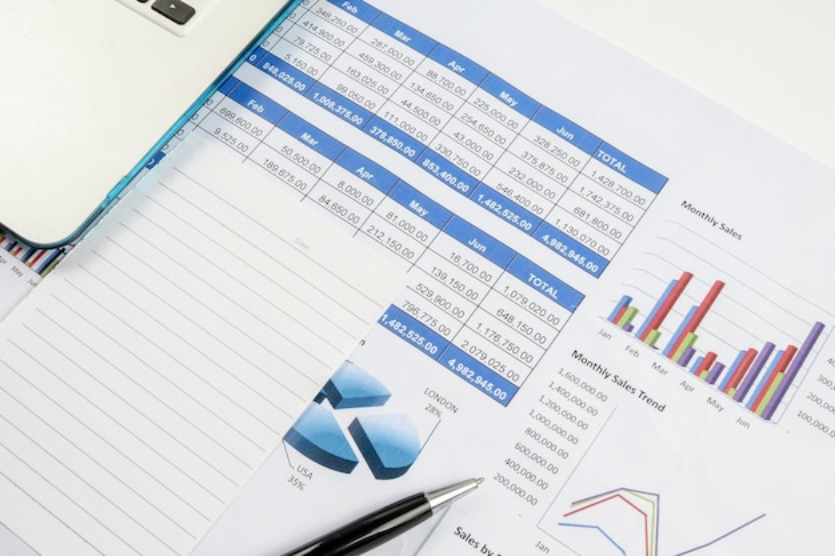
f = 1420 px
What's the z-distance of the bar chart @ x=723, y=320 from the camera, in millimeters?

481 mm

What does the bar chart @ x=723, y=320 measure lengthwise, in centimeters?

6.9 cm

